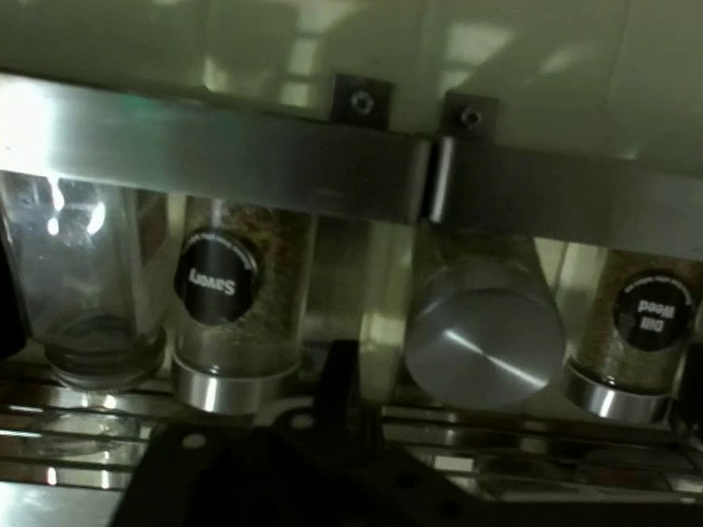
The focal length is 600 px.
Query: To bring the toppled spice bottle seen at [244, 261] to the round black label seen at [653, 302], is the motion to the right or to the left in the image?
Result: right
Query: Direction check: does moving the broad silver lid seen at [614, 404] to the toppled spice bottle mean going left or right in the image?
Result: left
Query: If someone slid the broad silver lid over to the round black label, would it travel up or down in the frame?
Result: up
Query: The broad silver lid remains still. In the picture, must the toppled spice bottle travel down or up to get to it?
Result: down
Query: Is the round black label too wide to go between the gripper's fingers at their full opening of 0.07 metres? (Y/N)
Result: N
